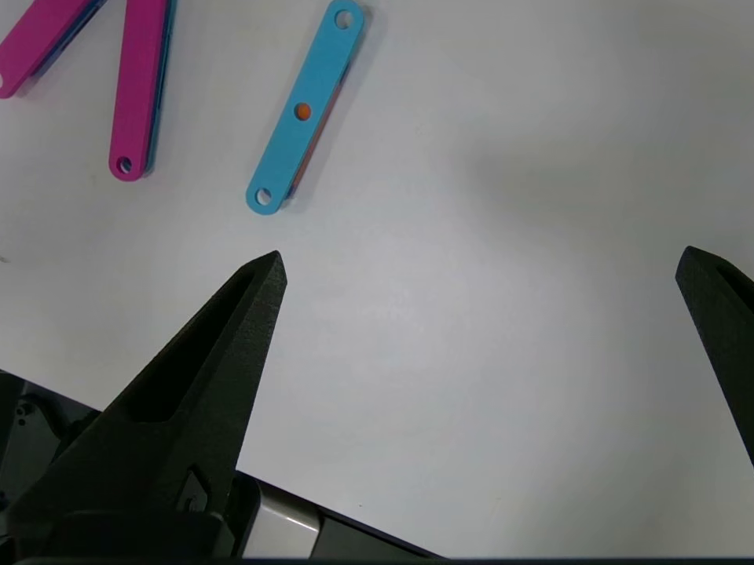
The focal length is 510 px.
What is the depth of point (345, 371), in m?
0.306
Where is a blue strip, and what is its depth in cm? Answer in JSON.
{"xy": [331, 49], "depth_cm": 26.0}
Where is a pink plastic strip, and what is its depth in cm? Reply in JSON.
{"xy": [140, 77], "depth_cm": 27.5}
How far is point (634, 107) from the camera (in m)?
0.262
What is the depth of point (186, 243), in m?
0.303
